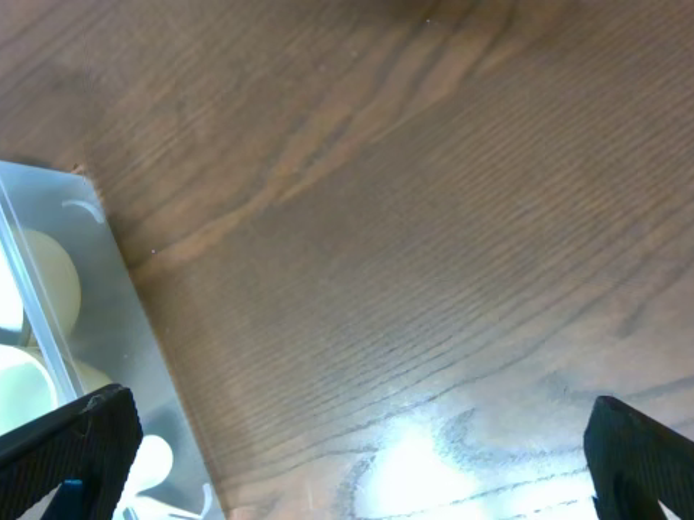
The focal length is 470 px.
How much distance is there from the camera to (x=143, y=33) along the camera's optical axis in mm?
338

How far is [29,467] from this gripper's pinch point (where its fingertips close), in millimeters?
55

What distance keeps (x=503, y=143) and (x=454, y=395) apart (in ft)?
0.533

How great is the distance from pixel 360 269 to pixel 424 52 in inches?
5.61

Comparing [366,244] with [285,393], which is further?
[285,393]

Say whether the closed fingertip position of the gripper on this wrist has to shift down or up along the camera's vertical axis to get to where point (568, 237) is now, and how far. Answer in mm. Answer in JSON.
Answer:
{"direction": "up", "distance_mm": 48}

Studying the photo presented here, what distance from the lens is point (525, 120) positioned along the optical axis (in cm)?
27.7

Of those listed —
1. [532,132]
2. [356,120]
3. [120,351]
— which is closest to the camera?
[532,132]

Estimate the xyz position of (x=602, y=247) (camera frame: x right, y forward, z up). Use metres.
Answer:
(0.151, 0.273, 0.007)

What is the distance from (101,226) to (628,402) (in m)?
0.382

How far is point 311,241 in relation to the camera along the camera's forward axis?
32.0cm

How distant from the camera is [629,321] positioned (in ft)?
0.895

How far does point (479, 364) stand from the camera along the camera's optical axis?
299mm

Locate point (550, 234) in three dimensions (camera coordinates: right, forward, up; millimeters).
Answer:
(123, 280, 15)

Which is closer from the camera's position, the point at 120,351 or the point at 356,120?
the point at 356,120

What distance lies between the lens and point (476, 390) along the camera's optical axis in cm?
30.1

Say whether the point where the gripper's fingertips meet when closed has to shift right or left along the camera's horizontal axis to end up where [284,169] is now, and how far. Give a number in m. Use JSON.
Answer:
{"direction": "left", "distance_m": 0.044}

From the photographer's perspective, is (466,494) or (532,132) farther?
(466,494)

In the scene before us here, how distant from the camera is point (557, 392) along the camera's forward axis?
11.34 inches

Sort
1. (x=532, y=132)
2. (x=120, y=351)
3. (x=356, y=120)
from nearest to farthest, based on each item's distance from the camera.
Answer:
(x=532, y=132)
(x=356, y=120)
(x=120, y=351)

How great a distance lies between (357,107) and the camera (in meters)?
0.303

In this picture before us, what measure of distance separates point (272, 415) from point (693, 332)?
27.4 centimetres

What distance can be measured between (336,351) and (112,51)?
0.274 m

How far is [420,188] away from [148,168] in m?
0.201

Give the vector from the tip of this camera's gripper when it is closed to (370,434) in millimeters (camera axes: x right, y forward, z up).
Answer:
(15, 228, -86)

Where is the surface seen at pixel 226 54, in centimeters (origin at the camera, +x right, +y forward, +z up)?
(-8.3, 32.3, 14.2)

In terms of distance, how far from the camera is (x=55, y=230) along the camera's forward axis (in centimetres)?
31.6
